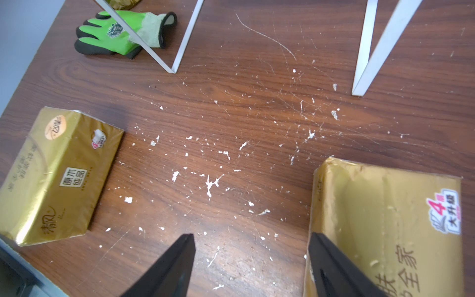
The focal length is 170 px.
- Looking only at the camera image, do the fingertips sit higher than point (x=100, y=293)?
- yes
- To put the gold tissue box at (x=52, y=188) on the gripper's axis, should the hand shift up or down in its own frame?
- down
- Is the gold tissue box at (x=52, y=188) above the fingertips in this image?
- yes
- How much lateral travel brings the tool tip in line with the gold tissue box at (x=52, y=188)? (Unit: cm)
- left: 25.1 cm
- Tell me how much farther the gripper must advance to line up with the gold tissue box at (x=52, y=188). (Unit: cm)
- 10.4 cm
